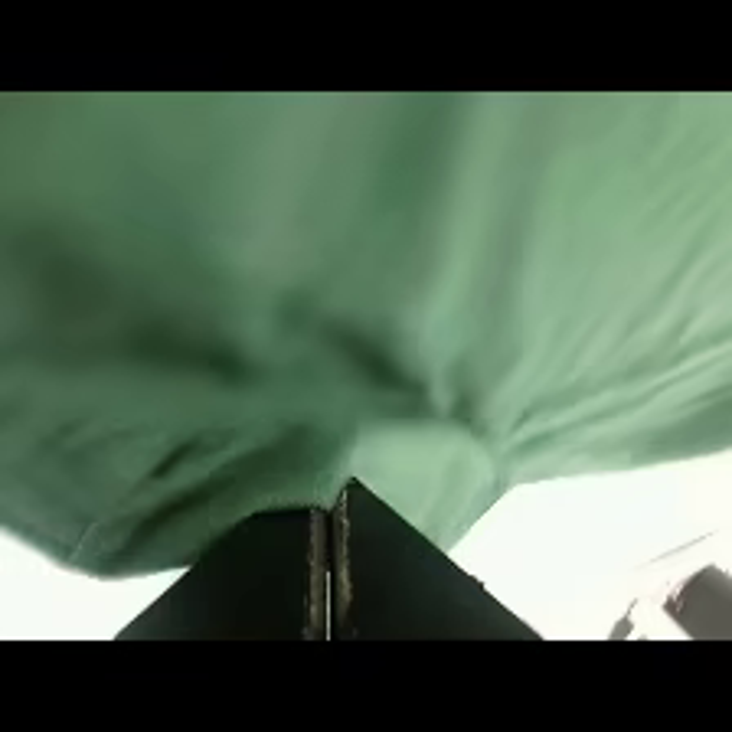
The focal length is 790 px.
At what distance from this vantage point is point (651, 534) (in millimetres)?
523

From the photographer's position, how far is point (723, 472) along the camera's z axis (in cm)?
54.5

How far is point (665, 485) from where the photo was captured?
0.476m

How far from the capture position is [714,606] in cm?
62.0

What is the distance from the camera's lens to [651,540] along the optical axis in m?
0.531

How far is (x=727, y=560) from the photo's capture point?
0.691m

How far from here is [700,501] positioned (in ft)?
1.798

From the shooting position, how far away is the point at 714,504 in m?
0.578

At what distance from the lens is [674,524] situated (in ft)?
1.788
